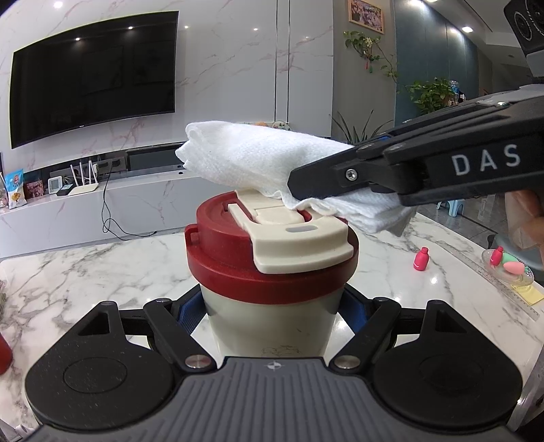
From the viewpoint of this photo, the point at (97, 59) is 1.0 meters away.
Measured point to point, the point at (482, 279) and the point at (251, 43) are 1.8 meters apart.
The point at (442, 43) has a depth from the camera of 2.0 meters.
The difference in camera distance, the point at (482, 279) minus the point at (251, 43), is -1.1 meters.
